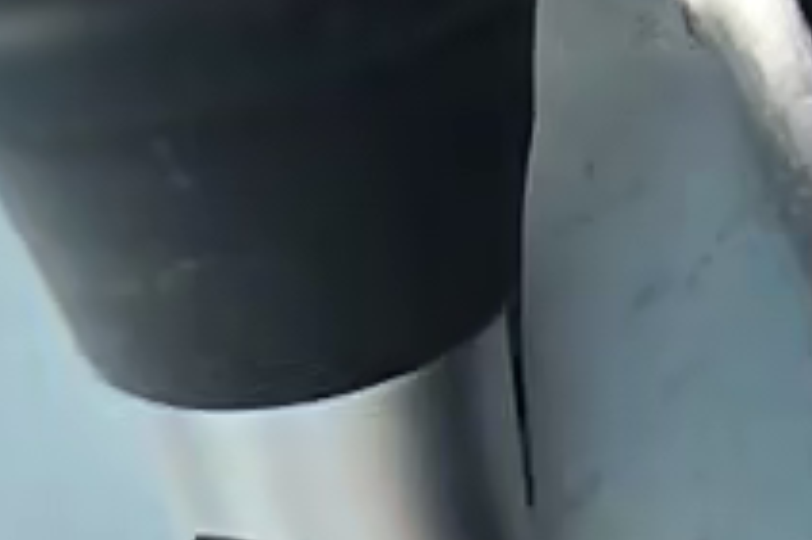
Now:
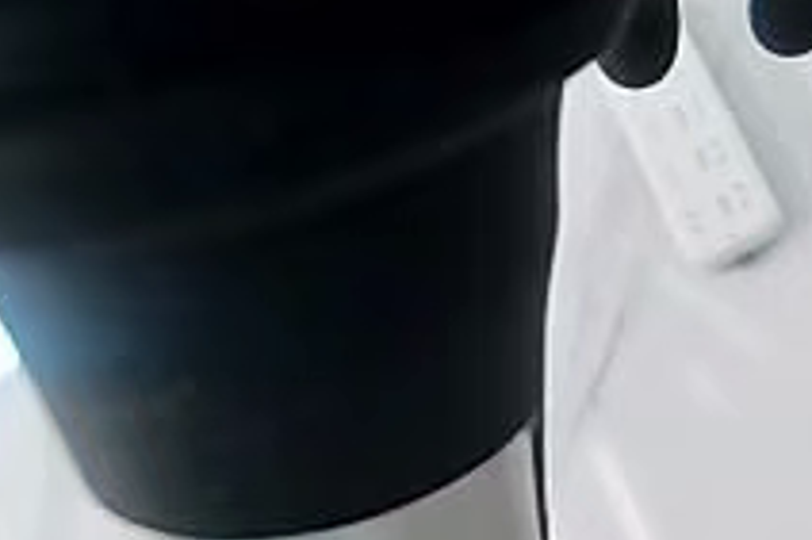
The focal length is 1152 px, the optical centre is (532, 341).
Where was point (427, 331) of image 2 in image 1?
on the gripper
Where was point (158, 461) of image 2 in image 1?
on the gripper
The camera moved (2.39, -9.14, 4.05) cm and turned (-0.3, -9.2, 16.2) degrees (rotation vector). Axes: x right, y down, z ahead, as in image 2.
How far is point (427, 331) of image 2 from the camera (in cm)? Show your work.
In image 1: it moves with the camera, so can't triangulate
Depth ~ 6.1 cm
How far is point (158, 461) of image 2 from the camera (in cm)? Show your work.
In image 1: it moves with the camera, so can't triangulate
Depth ~ 6.3 cm
